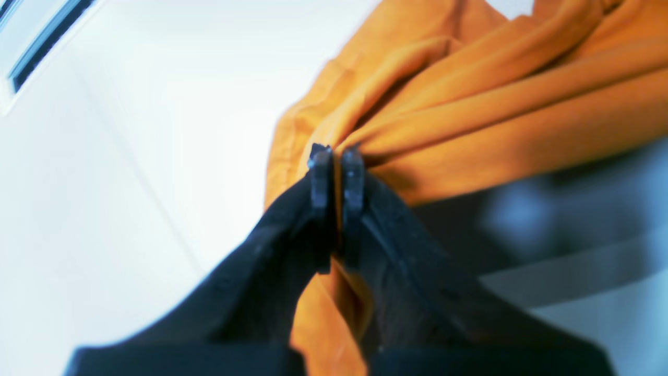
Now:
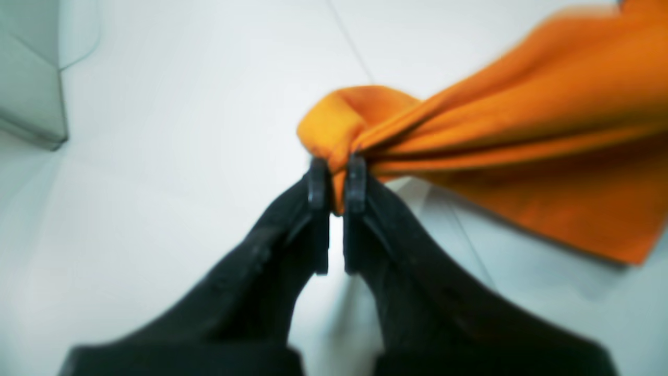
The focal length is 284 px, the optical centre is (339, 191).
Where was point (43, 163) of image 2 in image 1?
out of view
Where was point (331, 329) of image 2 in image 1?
out of view
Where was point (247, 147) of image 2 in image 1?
[71, 301]
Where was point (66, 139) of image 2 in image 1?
out of view
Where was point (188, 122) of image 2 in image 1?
[22, 285]
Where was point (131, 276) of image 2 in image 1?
out of view
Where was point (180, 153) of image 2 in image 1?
[20, 321]
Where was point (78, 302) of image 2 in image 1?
out of view
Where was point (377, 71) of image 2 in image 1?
[169, 188]
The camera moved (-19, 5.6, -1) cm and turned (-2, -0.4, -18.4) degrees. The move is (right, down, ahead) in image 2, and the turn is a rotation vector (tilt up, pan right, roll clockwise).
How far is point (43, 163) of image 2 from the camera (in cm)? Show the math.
Match in image 1: out of view, so can't triangulate
Estimated depth ≈ 34.9 cm
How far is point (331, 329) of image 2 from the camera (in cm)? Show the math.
Match in image 1: out of view, so can't triangulate
Estimated depth ≈ 22.7 cm
